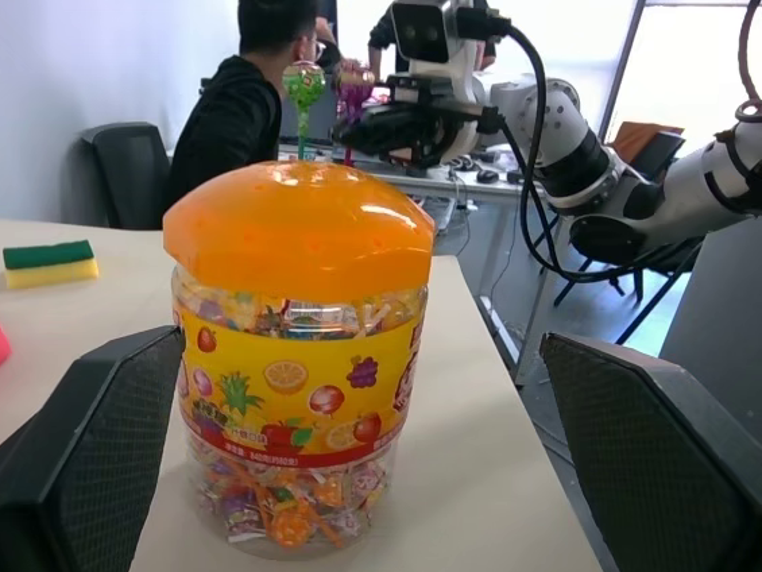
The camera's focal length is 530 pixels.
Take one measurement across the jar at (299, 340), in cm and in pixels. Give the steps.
Physical size ≈ 21.2 cm
Endpoints: (299, 162), (299, 551)
Apparent size = 551 - 162 = 389 px
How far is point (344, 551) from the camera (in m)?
0.318
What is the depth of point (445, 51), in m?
0.358
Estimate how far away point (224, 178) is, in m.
0.268
